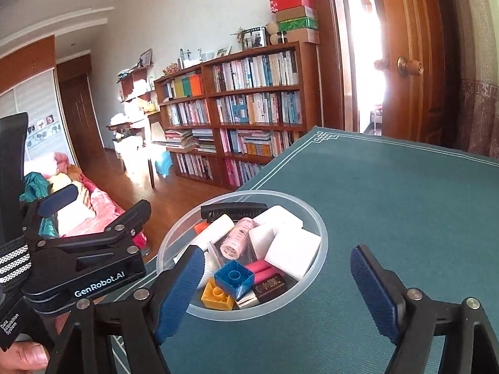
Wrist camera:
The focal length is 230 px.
Operator: Can you estimate how wide the white wedge-shaped block located at (292,250) actually is?
Robot: approximately 48 mm
Operator: Tell me how far into the scene the container located at (183,233) sits, measured from the camera.
Robot: approximately 324 mm
Operator: Could you estimate how far the white wedge-shaped block located at (292,250) is from the camera?
Robot: approximately 237 mm
